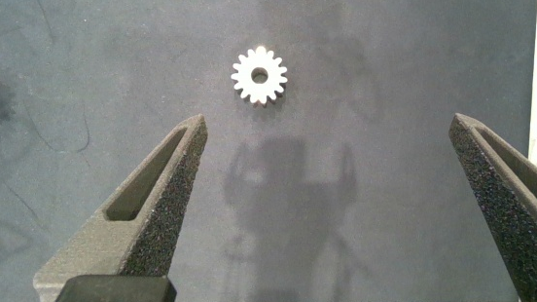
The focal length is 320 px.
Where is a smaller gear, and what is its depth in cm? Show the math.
Location: (259, 64)
Endpoints: (240, 94), (277, 57)
Span in the image = √((277 − 240)² + (94 − 57)²) = 52 px
True span ≈ 4.8 cm
Distance from the camera = focal length × true span ÷ span in the image = 320 × 4.8 ÷ 52 = 29.5 cm
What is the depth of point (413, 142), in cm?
33.1
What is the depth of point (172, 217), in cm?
9.4
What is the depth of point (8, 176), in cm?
29.2
